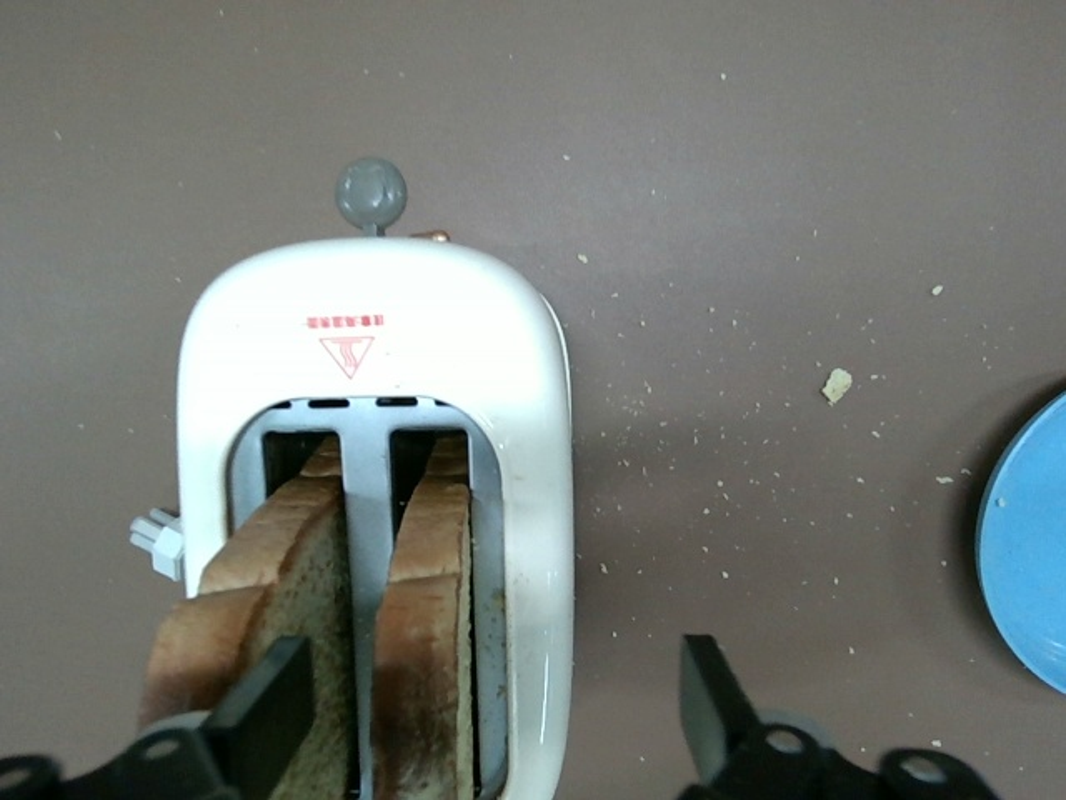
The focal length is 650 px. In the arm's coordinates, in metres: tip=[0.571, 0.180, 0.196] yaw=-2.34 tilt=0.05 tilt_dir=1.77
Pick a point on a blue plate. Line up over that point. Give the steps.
Blue plate: pixel (1033, 550)
Spot straight below the gripper: (510, 582)
Error right in the picture ≈ 0.283 m
Error up in the picture ≈ -0.050 m, ignoring height (the point only appears above the landing spot because of the viewpoint)
Picture right, in the arm's axes = (cos(yaw), sin(yaw)) = (cos(-2.34), sin(-2.34)) = (-0.696, -0.718)
Picture up, in the arm's axes = (-sin(yaw), cos(yaw)) = (0.718, -0.696)
Move = error right * picture right + error up * picture up = 0.283 * (-0.696, -0.718) + (-0.050) * (0.718, -0.696) = (-0.233, -0.168) m
Goal = tip + move = (0.571, 0.180) + (-0.233, -0.168) = (0.338, 0.012) m
Length of the move = sqrt((-0.233)^2 + (-0.168)^2) = 0.287 m
Lined up to begin with (within 0.02 m)? 0.287 >= 0.02, so no
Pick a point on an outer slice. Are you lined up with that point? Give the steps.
Outer slice: pixel (282, 567)
Spot straight below the gripper: (510, 582)
Error right in the picture ≈ -0.057 m
Error up in the picture ≈ 0.020 m
Picture right, in the arm's axes = (cos(yaw), sin(yaw)) = (cos(-2.34), sin(-2.34)) = (-0.696, -0.718)
Picture up, in the arm's axes = (-sin(yaw), cos(yaw)) = (0.718, -0.696)
Move = error right * picture right + error up * picture up = -0.057 * (-0.696, -0.718) + 0.020 * (0.718, -0.696) = (0.054, 0.027) m
Goal = tip + move = (0.571, 0.180) + (0.054, 0.027) = (0.625, 0.207) m
Length of the move = sqrt(0.054^2 + 0.027^2) = 0.060 m
Lined up (within 0.02 m)? 0.060 >= 0.02, so no
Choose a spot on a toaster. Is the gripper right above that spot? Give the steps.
Toaster: pixel (375, 325)
Spot straight below the gripper: (510, 582)
Error right in the picture ≈ -0.040 m
Error up in the picture ≈ 0.083 m
Picture right, in the arm's axes = (cos(yaw), sin(yaw)) = (cos(-2.34), sin(-2.34)) = (-0.696, -0.718)
Picture up, in the arm's axes = (-sin(yaw), cos(yaw)) = (0.718, -0.696)
Move = error right * picture right + error up * picture up = -0.040 * (-0.696, -0.718) + 0.083 * (0.718, -0.696) = (0.087, -0.029) m
Goal = tip + move = (0.571, 0.180) + (0.087, -0.029) = (0.658, 0.151) m
Length of the move = sqrt(0.087^2 + (-0.029)^2) = 0.092 m
Lined up (within 0.02 m)? 0.092 >= 0.02, so no
